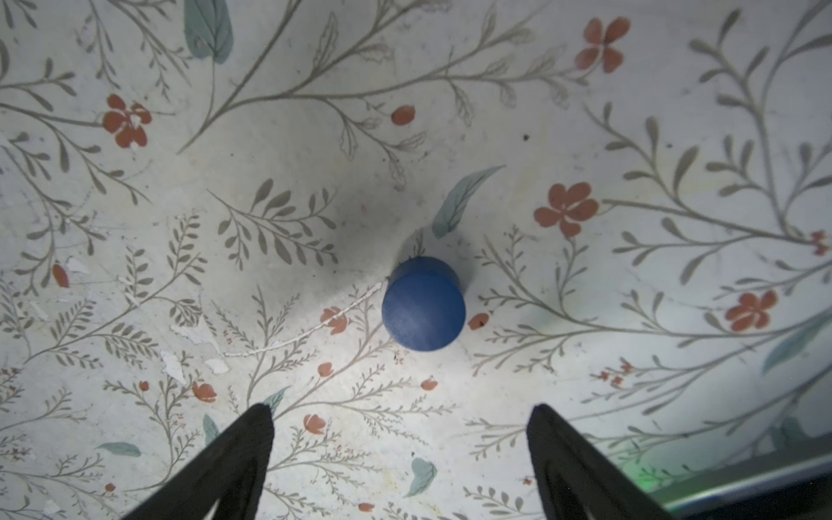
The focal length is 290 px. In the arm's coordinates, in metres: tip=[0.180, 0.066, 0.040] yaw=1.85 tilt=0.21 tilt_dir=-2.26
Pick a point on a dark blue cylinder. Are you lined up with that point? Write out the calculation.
Dark blue cylinder: pixel (423, 306)
Where the gripper would land: (407, 353)
Offset right in the image ~ 0.008 m
Offset up in the image ~ 0.030 m
Image right, in the arm's axes = (cos(yaw), sin(yaw)) = (cos(1.85), sin(1.85)) = (-0.276, 0.961)
Image up, in the arm's axes = (-sin(yaw), cos(yaw)) = (-0.961, -0.276)
Move = offset right * image right + offset up * image up = 0.008 * (-0.276, 0.961) + 0.030 * (-0.961, -0.276) = (-0.031, -0.001) m
Target = tip + move = (0.180, 0.066) + (-0.031, -0.001) = (0.149, 0.065) m
Distance to move = sqrt((-0.031)**2 + (-0.001)**2) = 0.031 m
Lined up (within 0.02 m)? 0.031 >= 0.02, so no
